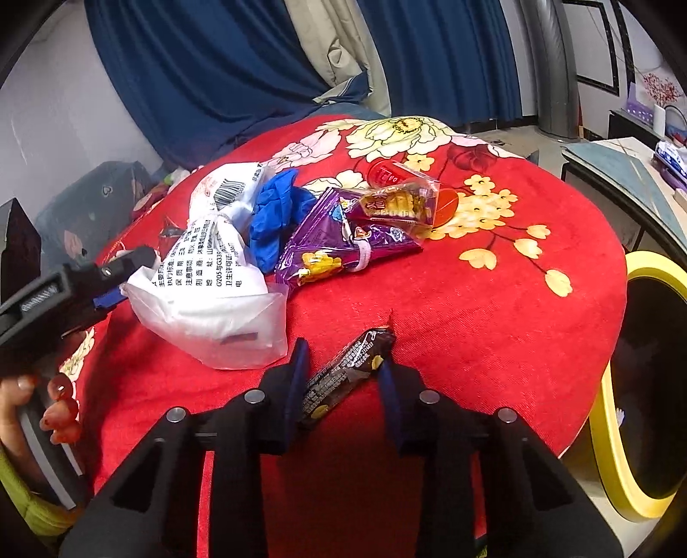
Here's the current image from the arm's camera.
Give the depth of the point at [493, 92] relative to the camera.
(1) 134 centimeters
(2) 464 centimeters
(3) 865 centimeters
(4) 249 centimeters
1
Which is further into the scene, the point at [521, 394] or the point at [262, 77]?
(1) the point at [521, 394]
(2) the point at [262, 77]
2
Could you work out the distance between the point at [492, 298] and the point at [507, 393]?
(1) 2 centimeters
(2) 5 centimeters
2
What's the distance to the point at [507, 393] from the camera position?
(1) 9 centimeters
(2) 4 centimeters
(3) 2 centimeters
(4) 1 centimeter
1
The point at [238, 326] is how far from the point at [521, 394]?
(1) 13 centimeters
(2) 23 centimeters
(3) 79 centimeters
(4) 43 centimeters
1
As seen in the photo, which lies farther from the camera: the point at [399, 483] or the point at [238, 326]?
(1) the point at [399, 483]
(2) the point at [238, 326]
2
